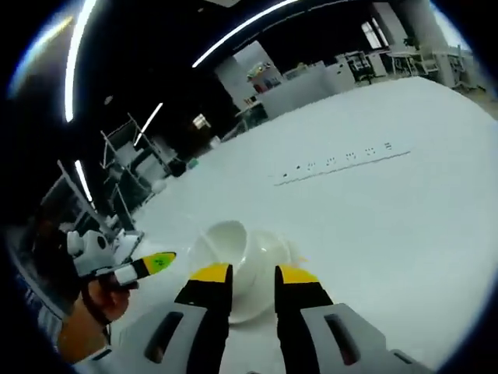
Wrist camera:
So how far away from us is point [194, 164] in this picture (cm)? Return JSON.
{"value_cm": 108.0}
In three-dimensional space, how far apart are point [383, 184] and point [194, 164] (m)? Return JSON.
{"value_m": 1.086}
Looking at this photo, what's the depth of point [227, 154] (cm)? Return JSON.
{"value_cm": 77.9}
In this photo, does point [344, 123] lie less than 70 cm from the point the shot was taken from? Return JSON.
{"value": true}
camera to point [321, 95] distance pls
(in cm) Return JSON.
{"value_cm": 74.8}
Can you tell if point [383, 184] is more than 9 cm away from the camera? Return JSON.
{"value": true}
